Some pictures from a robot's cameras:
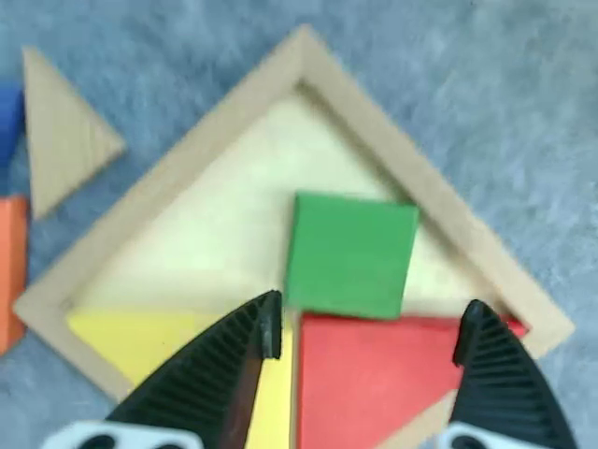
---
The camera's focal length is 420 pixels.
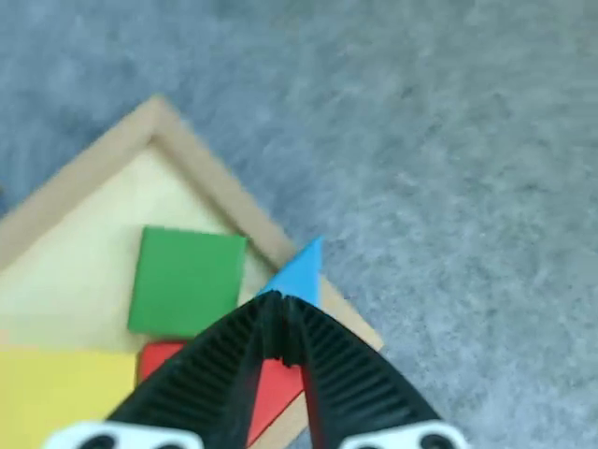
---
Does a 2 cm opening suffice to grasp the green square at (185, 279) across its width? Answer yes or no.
no

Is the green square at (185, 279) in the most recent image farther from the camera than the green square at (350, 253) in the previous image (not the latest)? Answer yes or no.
yes

